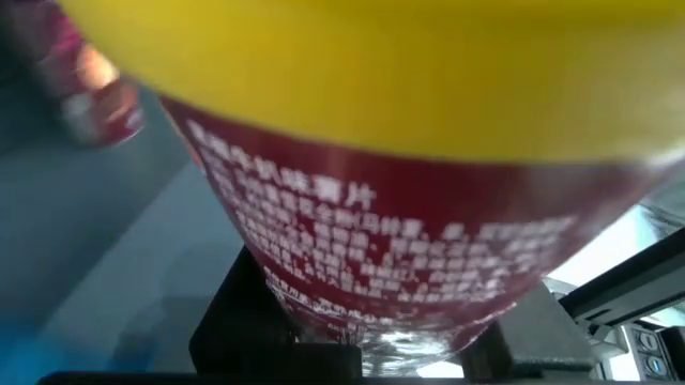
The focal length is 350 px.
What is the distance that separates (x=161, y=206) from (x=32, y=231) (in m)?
0.098

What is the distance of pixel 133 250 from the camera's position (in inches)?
11.65

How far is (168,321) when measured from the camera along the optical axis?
266mm

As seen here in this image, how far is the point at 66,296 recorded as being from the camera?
263 mm

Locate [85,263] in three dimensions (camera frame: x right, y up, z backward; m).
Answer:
(-0.207, -0.052, -0.281)

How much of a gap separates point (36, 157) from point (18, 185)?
3.3 centimetres

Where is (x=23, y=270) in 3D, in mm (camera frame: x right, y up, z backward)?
(-246, -54, -268)

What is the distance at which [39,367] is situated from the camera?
23.4 cm

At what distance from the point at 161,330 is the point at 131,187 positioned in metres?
0.149

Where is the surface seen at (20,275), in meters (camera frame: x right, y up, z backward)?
(-0.246, -0.058, -0.266)

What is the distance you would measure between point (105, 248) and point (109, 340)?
0.261 ft

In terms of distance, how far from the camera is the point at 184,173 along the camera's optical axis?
0.361m

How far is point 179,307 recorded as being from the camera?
0.900 ft

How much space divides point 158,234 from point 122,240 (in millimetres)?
29

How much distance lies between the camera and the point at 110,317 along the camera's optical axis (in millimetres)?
261

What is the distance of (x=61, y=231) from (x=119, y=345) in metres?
0.118

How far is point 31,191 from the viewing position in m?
0.311

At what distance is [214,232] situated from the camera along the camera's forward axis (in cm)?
32.3
